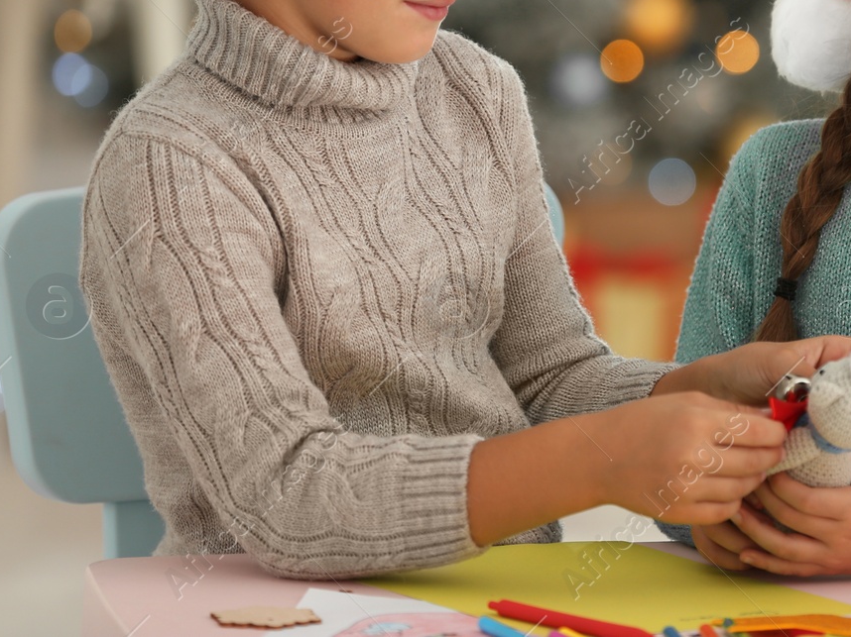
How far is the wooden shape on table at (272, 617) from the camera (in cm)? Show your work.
Opposite edges: (211, 617), (320, 617)
Physical size ≈ 6.1 cm
Size in the image = 320 − 211 = 109 px
Focal length ≈ 3450 px
Depth = focal length × physical size / size in the image = 3450 × 6.1 / 109 = 193.1 cm
